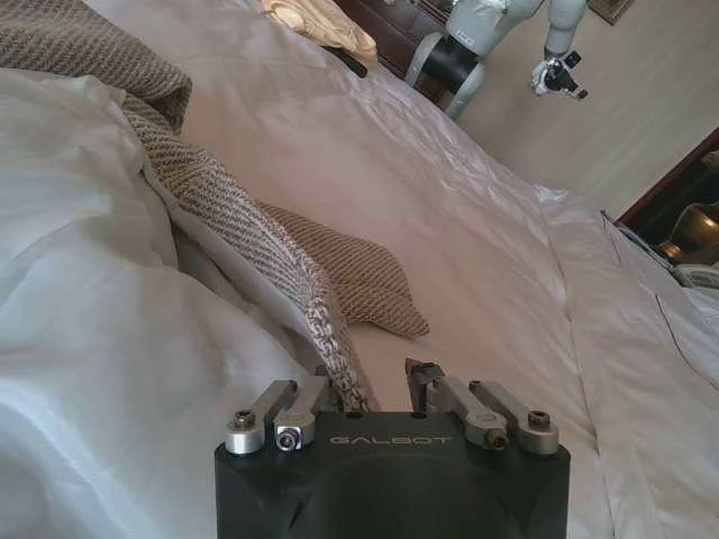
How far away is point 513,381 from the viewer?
0.42 meters

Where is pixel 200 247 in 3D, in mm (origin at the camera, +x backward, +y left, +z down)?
(-276, 97, -16)

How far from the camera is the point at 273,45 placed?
835mm

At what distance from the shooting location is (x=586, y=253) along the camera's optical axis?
88.7 centimetres

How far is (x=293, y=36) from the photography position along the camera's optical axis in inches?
40.11

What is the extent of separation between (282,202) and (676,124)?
3447 mm

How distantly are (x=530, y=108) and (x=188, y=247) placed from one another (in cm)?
335.7

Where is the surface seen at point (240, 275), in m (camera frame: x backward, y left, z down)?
(-0.258, 0.067, 0.002)

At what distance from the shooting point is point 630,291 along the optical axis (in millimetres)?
738

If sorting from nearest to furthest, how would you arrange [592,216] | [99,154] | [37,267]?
[37,267] < [99,154] < [592,216]

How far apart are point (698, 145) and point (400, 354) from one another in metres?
3.54

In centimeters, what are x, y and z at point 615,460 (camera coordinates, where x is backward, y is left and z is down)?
(-38.2, -22.8, 16.5)

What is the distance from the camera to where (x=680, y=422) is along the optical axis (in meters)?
0.45

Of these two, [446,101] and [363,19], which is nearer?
[446,101]

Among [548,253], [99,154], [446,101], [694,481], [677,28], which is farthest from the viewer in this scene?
[677,28]

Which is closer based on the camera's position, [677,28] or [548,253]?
[548,253]

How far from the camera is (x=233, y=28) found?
76.8 cm

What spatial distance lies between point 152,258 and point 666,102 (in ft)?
11.88

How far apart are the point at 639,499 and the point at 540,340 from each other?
7.94 inches

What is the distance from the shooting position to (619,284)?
2.449 ft

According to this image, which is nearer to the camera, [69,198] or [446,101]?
[69,198]

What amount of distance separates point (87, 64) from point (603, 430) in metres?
0.53

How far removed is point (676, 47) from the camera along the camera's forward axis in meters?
2.75
